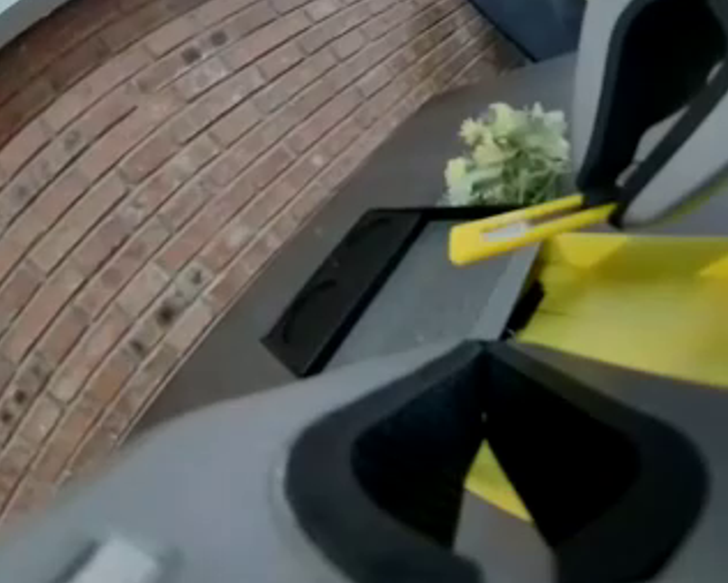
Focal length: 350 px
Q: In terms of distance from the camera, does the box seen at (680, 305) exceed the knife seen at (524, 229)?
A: yes
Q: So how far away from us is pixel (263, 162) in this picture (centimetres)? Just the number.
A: 77
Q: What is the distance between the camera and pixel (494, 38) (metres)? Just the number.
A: 1.00
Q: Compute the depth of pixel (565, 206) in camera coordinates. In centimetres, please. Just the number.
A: 12
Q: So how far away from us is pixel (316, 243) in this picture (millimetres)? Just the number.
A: 724
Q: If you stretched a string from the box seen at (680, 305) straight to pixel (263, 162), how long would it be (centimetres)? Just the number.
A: 79
